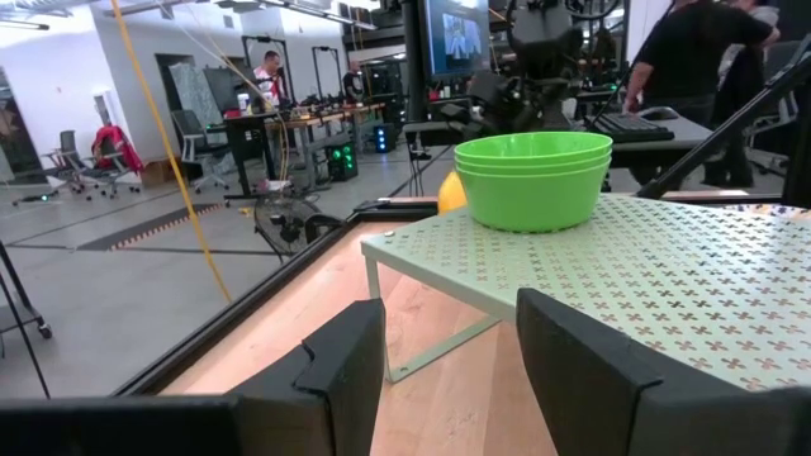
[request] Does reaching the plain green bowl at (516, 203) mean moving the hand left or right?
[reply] right
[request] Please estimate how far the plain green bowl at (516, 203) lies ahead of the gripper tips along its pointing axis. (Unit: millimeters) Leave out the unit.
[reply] 181
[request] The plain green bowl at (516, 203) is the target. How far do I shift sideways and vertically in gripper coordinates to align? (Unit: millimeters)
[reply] right by 64; down by 24
